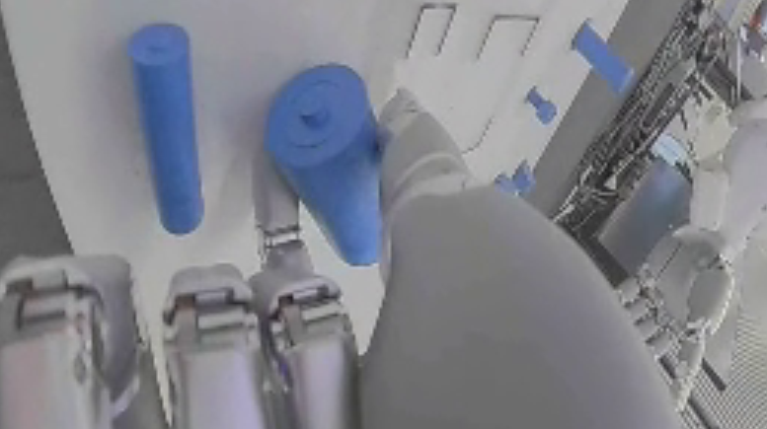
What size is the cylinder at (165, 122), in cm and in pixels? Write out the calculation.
True size ≈ 4.9 cm
Opposite edges: (156, 24), (175, 230)
Size in pixels = √((175 − 156)² + (230 − 24)²) = 207 px
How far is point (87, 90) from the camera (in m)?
0.08
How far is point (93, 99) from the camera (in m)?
0.08
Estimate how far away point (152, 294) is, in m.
0.13
